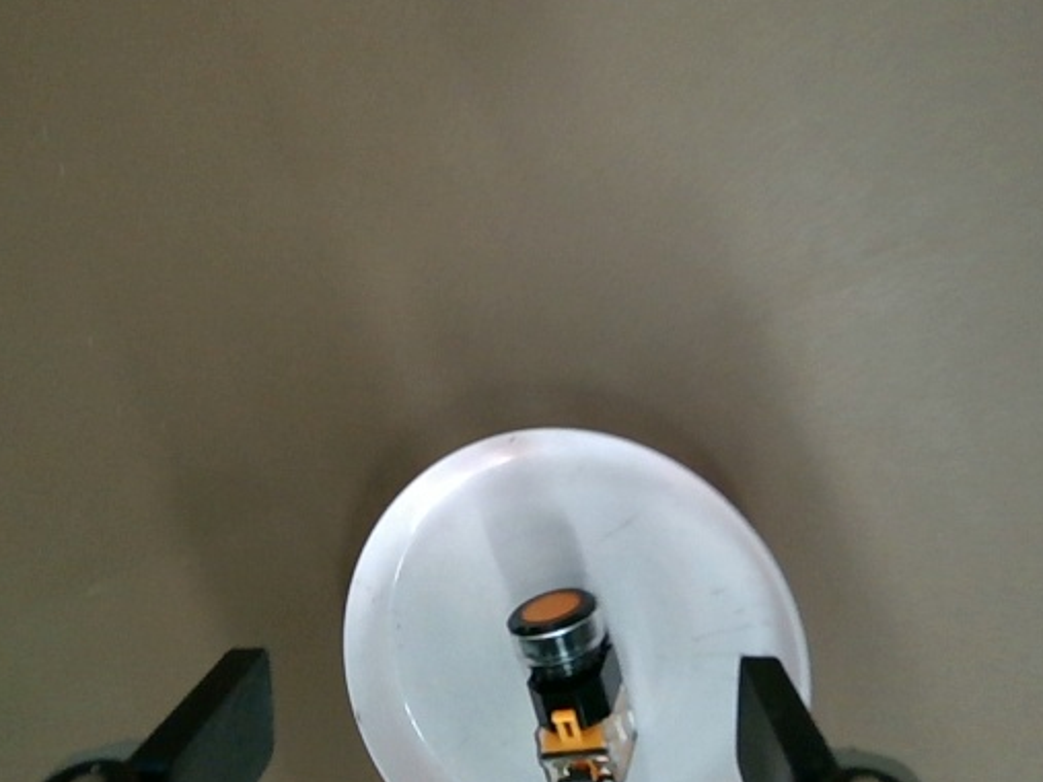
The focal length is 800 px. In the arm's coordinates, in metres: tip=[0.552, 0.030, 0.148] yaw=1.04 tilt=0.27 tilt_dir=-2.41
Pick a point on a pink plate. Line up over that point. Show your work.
Pink plate: at (457, 610)
Going straight down, the gripper lands at: (633, 522)
Offset right in the image ~ -0.075 m
Offset up in the image ~ -0.040 m
Image right, in the arm's axes = (cos(yaw), sin(yaw)) = (cos(1.04), sin(1.04)) = (0.506, 0.862)
Image up, in the arm's axes = (-sin(yaw), cos(yaw)) = (-0.862, 0.506)
Move = offset right * image right + offset up * image up = -0.075 * (0.506, 0.862) + (-0.040) * (-0.862, 0.506) = (-0.003, -0.085) m
Target = tip + move = (0.552, 0.030) + (-0.003, -0.085) = (0.549, -0.055) m
Length of the move = sqrt((-0.003)**2 + (-0.085)**2) = 0.085 m
Lined up before the move (within 0.02 m)? 0.085 >= 0.02, so no
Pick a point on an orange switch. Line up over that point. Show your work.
Orange switch: at (564, 682)
Going straight down, the gripper lands at: (633, 522)
Offset right in the image ~ -0.021 m
Offset up in the image ~ -0.053 m
Image right, in the arm's axes = (cos(yaw), sin(yaw)) = (cos(1.04), sin(1.04)) = (0.506, 0.862)
Image up, in the arm's axes = (-sin(yaw), cos(yaw)) = (-0.862, 0.506)
Move = offset right * image right + offset up * image up = -0.021 * (0.506, 0.862) + (-0.053) * (-0.862, 0.506) = (0.035, -0.045) m
Target = tip + move = (0.552, 0.030) + (0.035, -0.045) = (0.587, -0.015) m
Length of the move = sqrt(0.035**2 + (-0.045)**2) = 0.057 m
Lined up before the move (within 0.02 m)? 0.057 >= 0.02, so no
